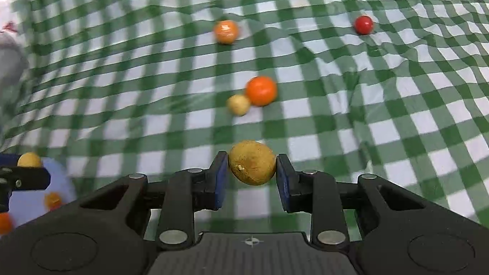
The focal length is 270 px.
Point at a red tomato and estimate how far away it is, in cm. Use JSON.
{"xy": [363, 23], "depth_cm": 39.5}
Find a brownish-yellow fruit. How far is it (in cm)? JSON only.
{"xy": [252, 161], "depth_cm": 13.5}
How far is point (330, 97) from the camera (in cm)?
32.9
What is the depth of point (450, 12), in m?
0.418
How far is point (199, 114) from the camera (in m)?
0.338
